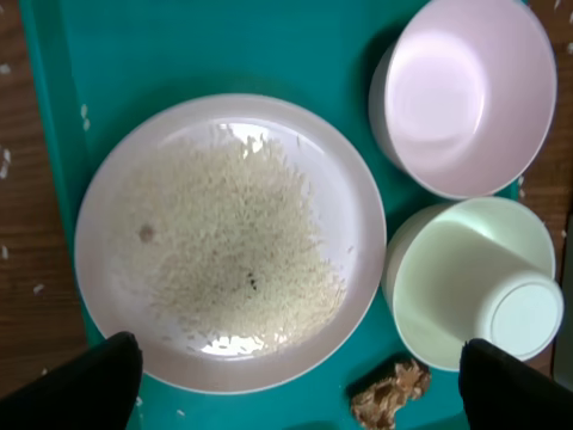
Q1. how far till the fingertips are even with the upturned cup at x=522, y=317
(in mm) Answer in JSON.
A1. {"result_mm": 97}

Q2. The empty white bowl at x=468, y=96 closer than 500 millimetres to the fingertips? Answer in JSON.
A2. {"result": true}

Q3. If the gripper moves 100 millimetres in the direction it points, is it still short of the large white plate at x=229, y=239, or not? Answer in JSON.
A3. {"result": true}

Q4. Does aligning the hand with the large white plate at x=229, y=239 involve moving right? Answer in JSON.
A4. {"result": false}

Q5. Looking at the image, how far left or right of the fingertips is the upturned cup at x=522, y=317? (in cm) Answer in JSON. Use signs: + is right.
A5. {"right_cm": 12.3}

